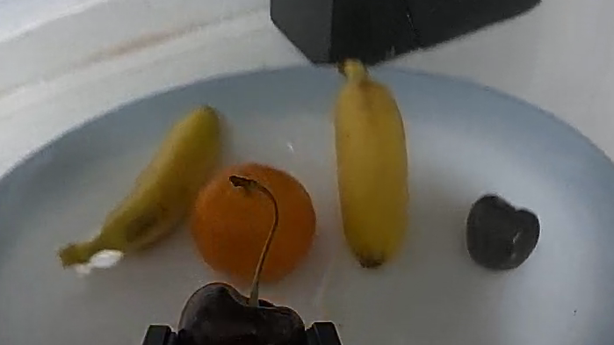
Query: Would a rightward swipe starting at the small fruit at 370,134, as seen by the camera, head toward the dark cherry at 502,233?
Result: Yes.
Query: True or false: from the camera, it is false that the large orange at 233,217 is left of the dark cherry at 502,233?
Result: False.
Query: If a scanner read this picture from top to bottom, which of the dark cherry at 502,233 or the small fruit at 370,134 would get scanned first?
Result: The small fruit.
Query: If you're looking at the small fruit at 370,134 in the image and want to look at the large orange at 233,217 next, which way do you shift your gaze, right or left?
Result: Left.
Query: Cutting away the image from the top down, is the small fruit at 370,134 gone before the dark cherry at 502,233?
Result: Yes.
